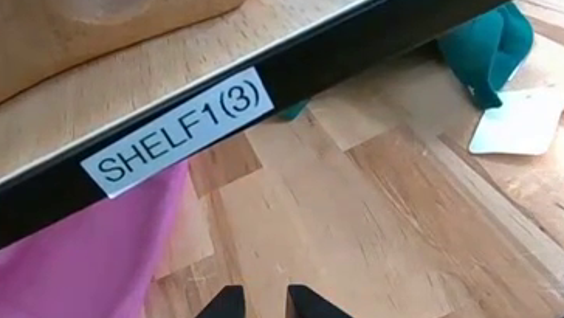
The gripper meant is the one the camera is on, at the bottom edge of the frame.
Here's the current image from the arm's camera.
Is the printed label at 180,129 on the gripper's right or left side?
Left
